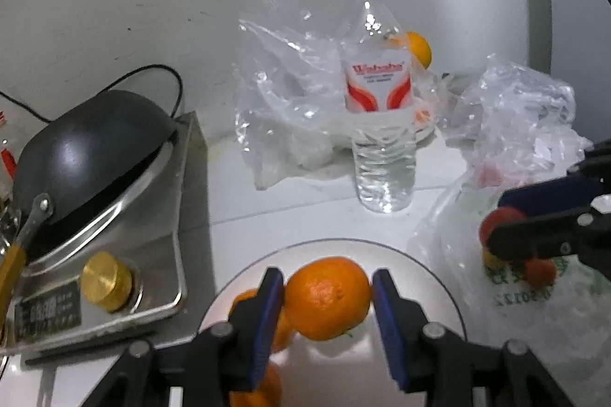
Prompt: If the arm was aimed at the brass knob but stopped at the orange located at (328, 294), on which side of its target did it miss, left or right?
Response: right

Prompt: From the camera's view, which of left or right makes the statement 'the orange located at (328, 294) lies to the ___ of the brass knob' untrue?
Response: left

